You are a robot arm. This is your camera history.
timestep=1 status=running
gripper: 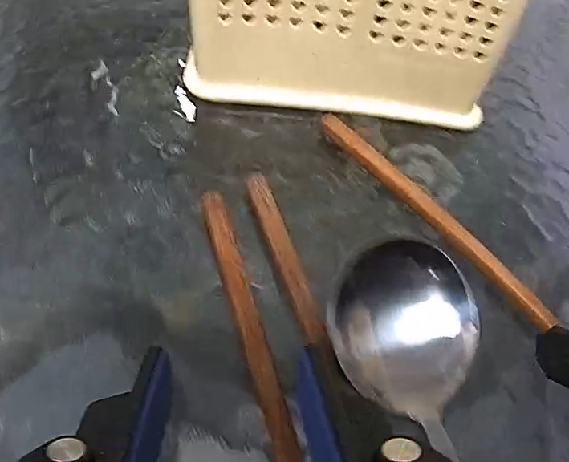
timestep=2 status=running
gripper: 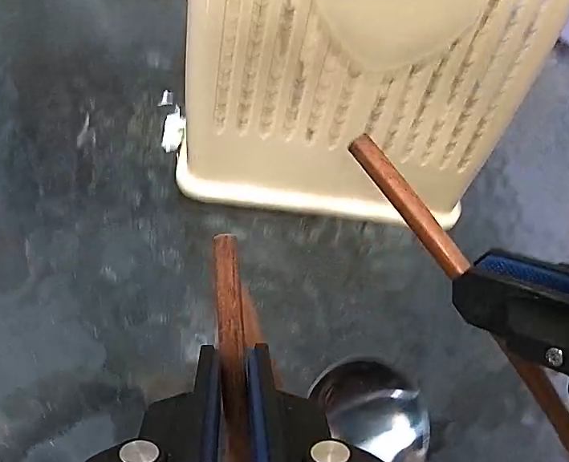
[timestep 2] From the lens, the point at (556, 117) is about 0.344 m away.
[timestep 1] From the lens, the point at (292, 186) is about 0.178 m away.
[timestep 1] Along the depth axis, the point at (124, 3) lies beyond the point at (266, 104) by 0.051 m.
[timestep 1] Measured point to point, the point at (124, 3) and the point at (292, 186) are 0.166 m apart.
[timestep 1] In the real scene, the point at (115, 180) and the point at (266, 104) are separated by 0.071 m, point to point.
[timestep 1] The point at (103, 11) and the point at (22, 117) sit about 0.096 m from each other.
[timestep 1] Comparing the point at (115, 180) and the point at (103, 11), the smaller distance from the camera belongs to the point at (115, 180).
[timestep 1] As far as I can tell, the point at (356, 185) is 0.183 m from the camera.
